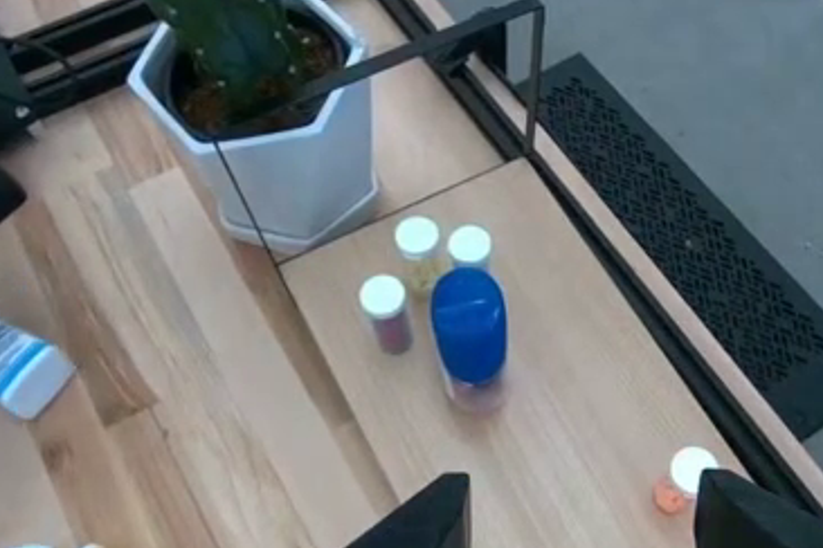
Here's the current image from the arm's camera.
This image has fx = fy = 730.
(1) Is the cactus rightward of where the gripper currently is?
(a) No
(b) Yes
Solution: (a) No
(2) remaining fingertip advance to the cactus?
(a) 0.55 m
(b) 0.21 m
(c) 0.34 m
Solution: (c) 0.34 m
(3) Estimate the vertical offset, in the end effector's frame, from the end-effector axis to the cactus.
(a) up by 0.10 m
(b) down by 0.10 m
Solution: (a) up by 0.10 m
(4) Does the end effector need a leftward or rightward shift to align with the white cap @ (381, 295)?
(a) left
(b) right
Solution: (a) left
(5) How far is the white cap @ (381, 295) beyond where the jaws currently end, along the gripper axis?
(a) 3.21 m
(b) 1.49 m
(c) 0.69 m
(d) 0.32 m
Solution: (d) 0.32 m
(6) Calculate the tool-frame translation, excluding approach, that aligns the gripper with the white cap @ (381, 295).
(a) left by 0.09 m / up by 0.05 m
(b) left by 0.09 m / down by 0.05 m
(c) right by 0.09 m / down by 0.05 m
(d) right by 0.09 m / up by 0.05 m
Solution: (b) left by 0.09 m / down by 0.05 m
